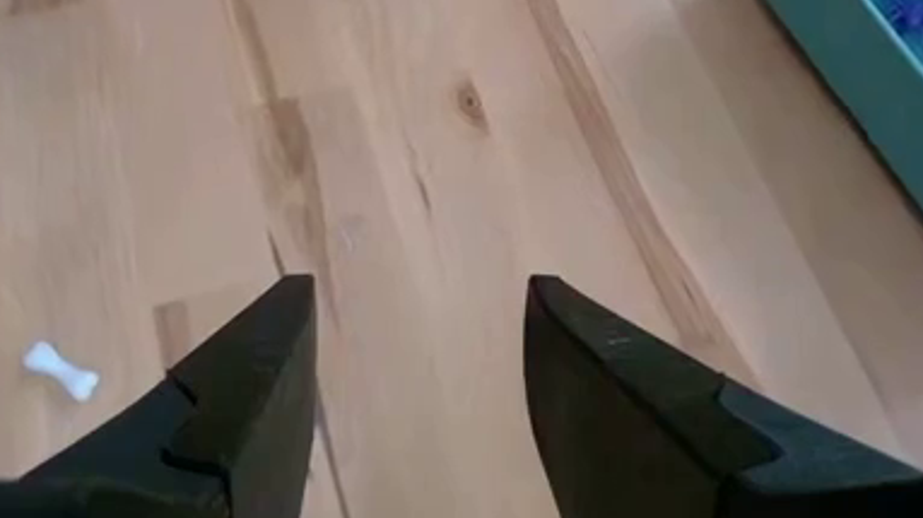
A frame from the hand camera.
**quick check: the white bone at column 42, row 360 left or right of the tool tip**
left

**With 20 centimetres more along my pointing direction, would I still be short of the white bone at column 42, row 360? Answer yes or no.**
no

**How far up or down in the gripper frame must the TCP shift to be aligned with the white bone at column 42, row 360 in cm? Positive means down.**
8.4

